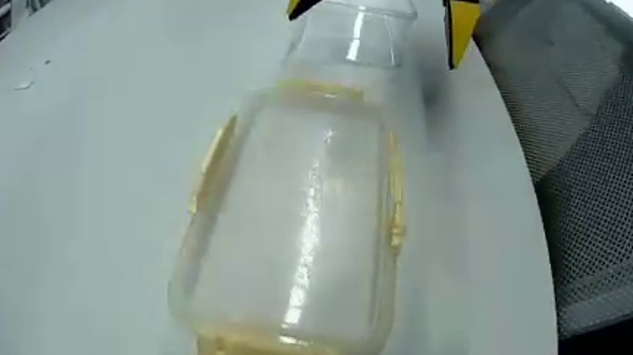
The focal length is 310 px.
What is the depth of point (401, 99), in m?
0.239
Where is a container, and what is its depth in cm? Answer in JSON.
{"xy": [282, 283], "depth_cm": 15.4}
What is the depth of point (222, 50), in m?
0.262
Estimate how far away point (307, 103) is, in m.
0.225
